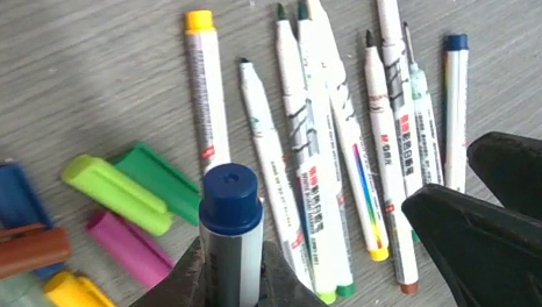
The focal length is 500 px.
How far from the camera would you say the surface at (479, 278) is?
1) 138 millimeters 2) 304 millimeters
1) 138 millimeters
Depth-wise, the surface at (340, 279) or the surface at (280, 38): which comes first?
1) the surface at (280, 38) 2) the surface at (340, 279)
1) the surface at (280, 38)
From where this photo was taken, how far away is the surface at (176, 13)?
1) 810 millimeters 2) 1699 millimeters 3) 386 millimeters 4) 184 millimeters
4) 184 millimeters
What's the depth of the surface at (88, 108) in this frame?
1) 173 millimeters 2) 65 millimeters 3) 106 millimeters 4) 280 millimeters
1) 173 millimeters
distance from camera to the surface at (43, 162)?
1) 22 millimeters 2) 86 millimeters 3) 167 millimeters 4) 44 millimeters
3) 167 millimeters
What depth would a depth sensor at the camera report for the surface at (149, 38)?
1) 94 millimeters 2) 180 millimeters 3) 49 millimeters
2) 180 millimeters
